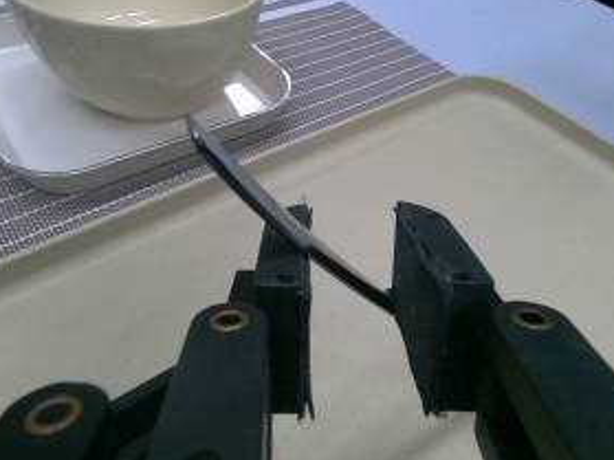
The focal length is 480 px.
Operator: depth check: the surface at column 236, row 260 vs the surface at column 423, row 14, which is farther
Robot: surface at column 423, row 14
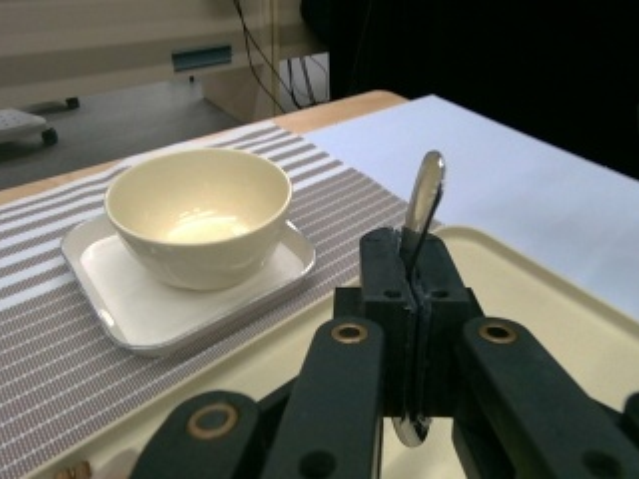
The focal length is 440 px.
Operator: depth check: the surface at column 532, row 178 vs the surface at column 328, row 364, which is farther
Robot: surface at column 532, row 178
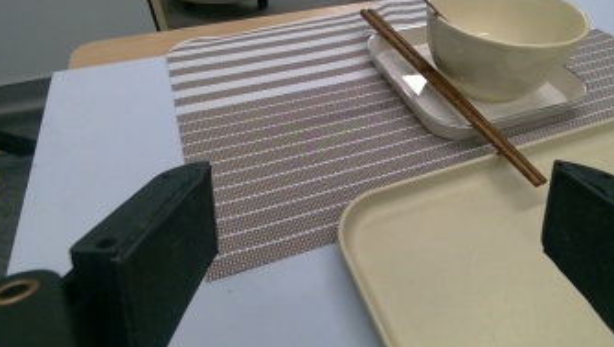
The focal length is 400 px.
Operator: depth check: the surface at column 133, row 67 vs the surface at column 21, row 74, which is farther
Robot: surface at column 21, row 74
